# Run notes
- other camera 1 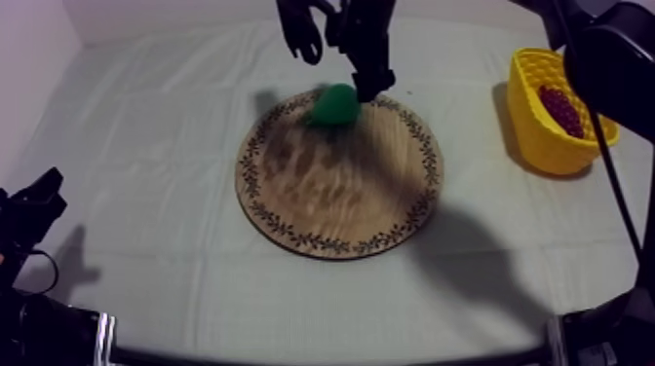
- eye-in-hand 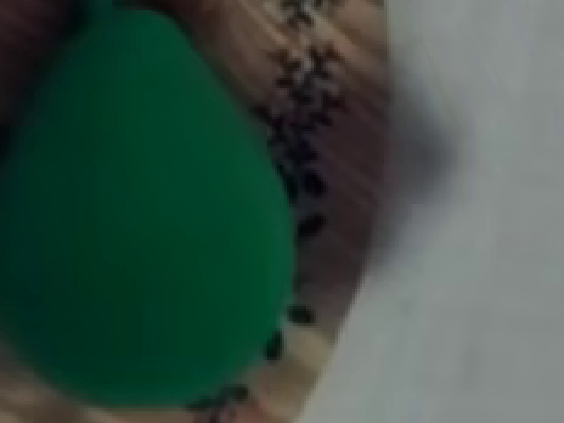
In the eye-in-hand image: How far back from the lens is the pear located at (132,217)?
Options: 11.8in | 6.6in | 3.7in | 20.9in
6.6in
